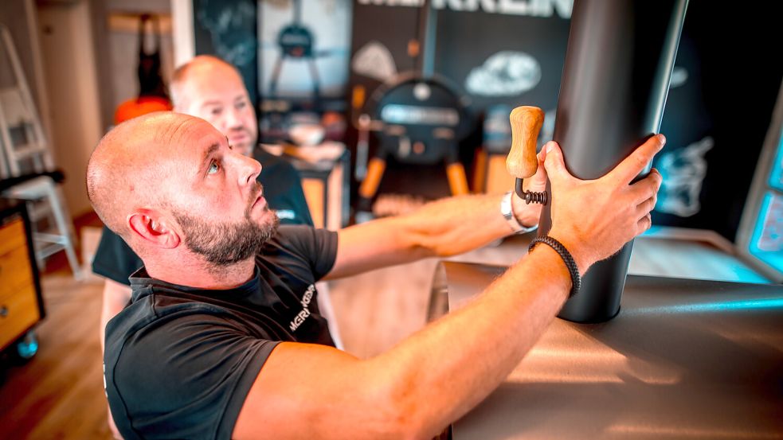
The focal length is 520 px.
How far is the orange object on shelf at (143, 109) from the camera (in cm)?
340.5
